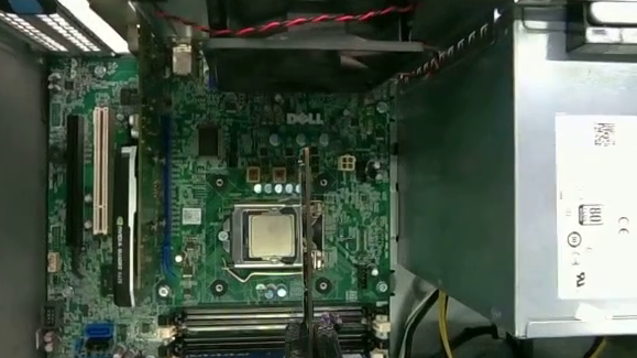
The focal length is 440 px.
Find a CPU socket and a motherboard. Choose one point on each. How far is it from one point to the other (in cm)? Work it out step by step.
CPU socket: pixel (266, 230), depth: about 31.0 cm
Motherboard: pixel (176, 219), depth: about 31.1 cm
Gap across the image: about 6.5 cm
Depth gap = 31.1 - 31.0 = 0.1 cm
Distance = sqrt(gap across the image^2 + depth gap^2) = sqrt(6.5^2 + 0.1^2) = 6.5 cm
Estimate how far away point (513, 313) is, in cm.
18.3
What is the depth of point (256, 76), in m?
0.229
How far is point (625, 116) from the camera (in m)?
0.186
